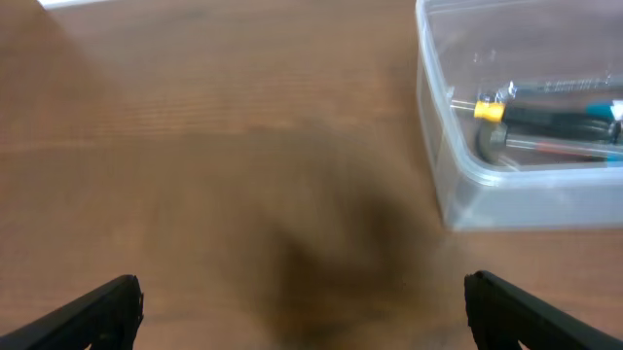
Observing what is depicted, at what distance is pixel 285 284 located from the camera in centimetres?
24.5

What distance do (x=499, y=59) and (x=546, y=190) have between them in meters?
0.22

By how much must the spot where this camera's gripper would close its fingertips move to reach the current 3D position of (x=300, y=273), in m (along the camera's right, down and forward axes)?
(-0.010, 0.044, 0.153)

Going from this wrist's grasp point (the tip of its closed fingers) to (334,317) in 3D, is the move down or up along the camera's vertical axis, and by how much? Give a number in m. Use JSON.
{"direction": "down", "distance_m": 0.069}

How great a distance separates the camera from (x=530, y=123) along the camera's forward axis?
10.70 inches

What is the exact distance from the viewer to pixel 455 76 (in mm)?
337

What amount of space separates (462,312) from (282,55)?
1.114 feet

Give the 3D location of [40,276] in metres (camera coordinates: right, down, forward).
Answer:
(-0.245, 0.091, 0.281)

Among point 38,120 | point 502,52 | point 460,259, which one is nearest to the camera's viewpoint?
point 460,259

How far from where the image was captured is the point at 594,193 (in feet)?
0.62

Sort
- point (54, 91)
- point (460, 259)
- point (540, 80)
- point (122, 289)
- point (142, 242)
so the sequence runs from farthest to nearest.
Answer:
point (54, 91)
point (540, 80)
point (142, 242)
point (460, 259)
point (122, 289)

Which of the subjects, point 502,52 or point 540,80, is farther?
point 502,52

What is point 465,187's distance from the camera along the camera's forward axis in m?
0.18

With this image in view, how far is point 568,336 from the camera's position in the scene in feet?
0.20

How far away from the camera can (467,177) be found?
6.67 inches

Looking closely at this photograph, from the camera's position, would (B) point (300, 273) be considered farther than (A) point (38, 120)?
No

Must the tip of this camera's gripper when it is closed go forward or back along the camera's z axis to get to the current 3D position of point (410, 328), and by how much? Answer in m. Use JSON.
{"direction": "forward", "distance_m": 0.121}

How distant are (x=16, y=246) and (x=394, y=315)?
1.166 ft

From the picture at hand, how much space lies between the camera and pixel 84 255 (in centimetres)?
28.6

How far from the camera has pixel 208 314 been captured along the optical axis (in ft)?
0.79

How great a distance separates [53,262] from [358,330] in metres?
0.28

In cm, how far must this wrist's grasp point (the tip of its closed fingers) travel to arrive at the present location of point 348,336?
14.9

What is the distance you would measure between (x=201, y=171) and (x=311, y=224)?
131 millimetres

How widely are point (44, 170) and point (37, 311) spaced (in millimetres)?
167

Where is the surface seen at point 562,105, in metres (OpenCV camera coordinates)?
(0.235, -0.066, 0.296)

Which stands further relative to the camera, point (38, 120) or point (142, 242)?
point (38, 120)

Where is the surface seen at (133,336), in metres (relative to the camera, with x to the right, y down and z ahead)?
(-0.052, 0.047, 0.090)
